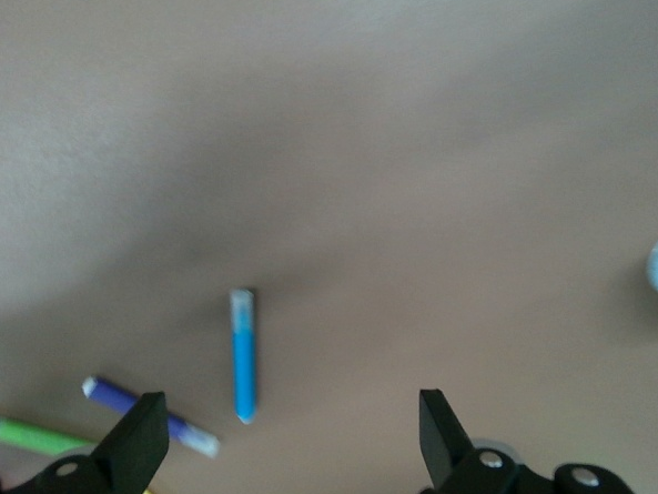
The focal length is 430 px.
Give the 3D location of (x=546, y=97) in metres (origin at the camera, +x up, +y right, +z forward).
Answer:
(0.097, 0.141, 0.277)

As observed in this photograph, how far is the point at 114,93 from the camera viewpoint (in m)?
0.271

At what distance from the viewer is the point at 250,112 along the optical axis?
0.277m

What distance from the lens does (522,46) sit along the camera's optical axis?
0.264 m

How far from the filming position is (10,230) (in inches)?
12.23

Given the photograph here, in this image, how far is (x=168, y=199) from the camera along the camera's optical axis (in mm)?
301

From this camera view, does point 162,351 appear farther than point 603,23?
Yes

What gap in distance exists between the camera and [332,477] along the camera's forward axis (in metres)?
0.432

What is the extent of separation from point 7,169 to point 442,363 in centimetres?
36.4

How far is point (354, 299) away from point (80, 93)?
9.38 inches

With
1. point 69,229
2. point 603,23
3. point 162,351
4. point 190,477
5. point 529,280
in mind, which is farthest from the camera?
point 190,477

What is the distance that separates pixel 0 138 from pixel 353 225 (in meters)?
0.247

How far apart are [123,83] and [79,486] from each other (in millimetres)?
245

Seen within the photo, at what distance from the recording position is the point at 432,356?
1.204 feet

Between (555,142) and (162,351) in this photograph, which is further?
(162,351)

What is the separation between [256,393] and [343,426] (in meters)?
0.088

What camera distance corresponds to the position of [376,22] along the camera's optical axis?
256 mm

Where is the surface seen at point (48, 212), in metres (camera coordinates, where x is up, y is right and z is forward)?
(0.025, -0.203, 0.305)

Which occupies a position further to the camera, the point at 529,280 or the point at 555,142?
the point at 529,280

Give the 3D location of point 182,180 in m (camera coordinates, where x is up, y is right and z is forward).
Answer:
(0.046, -0.102, 0.295)

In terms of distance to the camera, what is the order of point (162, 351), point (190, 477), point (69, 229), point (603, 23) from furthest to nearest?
point (190, 477) → point (162, 351) → point (69, 229) → point (603, 23)

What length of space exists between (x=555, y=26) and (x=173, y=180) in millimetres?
263

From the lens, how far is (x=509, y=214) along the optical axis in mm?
312
